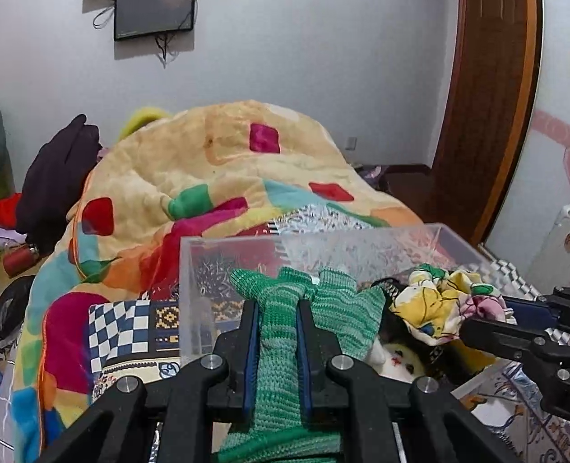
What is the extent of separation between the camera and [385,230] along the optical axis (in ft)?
0.796

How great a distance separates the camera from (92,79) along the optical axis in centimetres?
98.9

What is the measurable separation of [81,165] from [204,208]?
1.349 feet

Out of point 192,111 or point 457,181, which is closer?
point 192,111

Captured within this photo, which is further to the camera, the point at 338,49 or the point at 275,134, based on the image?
the point at 338,49

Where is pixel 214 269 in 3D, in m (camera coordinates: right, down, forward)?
(-0.053, 0.028, 0.202)

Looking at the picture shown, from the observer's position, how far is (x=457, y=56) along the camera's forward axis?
1509mm

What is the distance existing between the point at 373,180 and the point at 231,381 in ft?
4.979

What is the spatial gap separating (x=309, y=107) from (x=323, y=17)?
1.918 feet

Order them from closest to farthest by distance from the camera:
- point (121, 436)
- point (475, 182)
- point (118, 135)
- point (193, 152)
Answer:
point (121, 436)
point (193, 152)
point (118, 135)
point (475, 182)

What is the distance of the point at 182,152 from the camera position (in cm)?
62.2

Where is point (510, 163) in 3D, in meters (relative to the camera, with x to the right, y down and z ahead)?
(1.025, -0.318, 0.921)

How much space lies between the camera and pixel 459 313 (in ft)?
0.419

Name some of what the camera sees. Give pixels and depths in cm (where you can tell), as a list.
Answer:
- green knitted glove (278, 354): 9.5 cm
- clear plastic bin (206, 264)
- piled yellow blanket (233, 164): 60.9 cm
- scarf (441, 304): 13.4 cm

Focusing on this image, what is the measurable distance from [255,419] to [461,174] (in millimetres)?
2290

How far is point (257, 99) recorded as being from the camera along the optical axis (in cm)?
142.2

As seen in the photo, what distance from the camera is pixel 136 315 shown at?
0.213 metres

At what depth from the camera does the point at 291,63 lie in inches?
53.52
